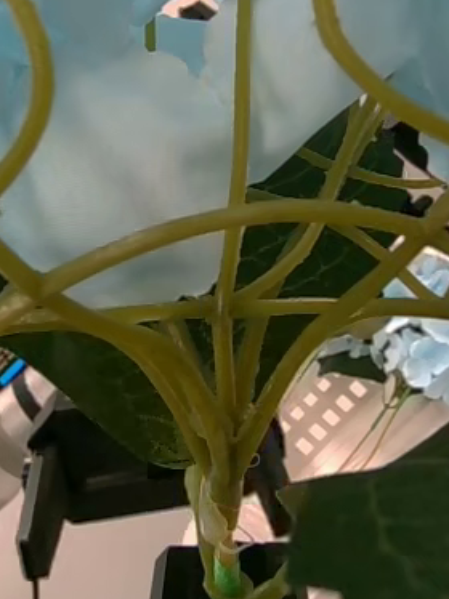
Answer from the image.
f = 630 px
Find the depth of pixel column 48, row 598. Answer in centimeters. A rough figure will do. 271 cm
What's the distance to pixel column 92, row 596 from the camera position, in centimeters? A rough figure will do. 272 cm
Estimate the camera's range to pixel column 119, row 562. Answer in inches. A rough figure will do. 106 in
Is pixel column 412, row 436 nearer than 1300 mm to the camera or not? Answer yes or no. yes
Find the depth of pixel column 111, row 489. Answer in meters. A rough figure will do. 0.31 m
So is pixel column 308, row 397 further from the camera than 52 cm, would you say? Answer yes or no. yes
